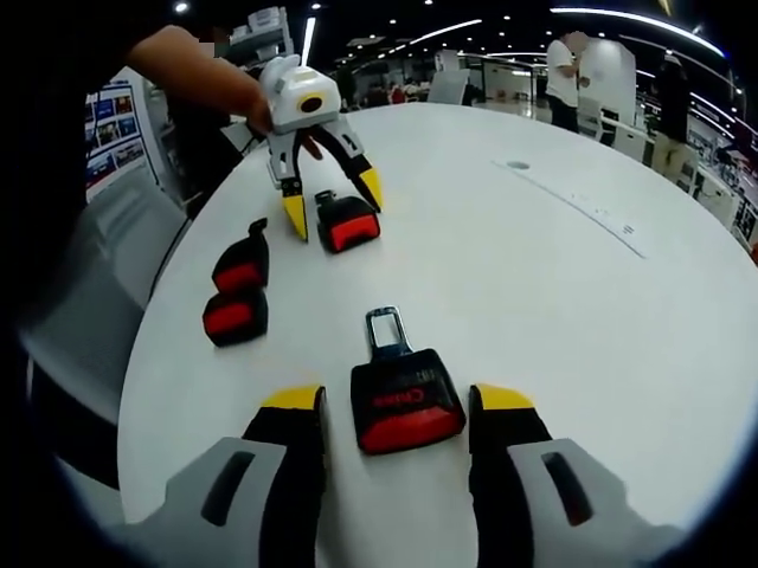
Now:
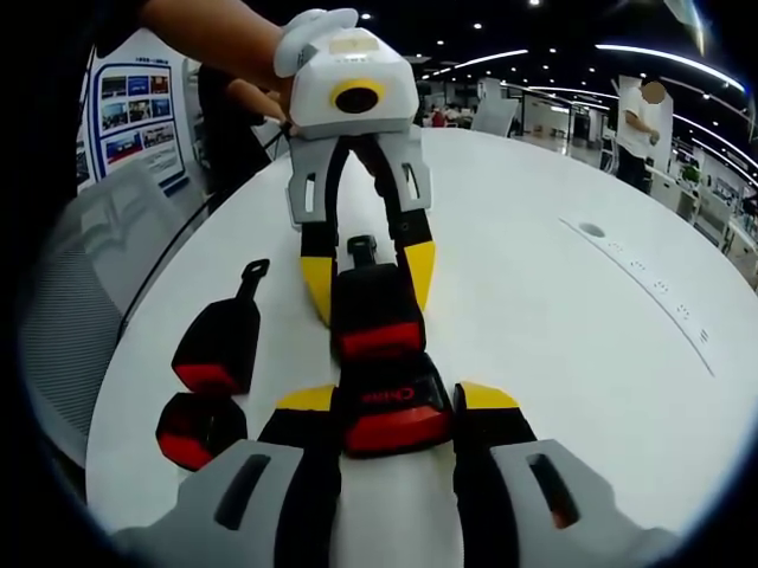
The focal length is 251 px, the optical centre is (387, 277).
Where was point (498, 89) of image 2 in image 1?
[455, 59]
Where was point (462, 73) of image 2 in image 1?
[418, 48]
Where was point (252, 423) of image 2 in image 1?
[270, 298]
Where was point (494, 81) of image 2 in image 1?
[451, 52]
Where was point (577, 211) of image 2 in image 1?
[510, 154]
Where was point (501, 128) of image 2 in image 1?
[456, 97]
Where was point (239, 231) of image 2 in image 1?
[235, 209]
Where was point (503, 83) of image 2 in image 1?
[461, 53]
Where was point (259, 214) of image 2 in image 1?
[249, 196]
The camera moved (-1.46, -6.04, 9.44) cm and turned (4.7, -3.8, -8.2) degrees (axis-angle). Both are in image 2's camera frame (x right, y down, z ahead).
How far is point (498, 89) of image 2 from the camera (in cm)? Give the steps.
In image 1: (455, 59)
Lens distortion: too large to triangulate
Estimated depth ≈ 406.0 cm
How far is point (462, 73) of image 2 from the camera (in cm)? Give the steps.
In image 1: (418, 48)
Lens distortion: too large to triangulate
Estimated depth ≈ 402.1 cm
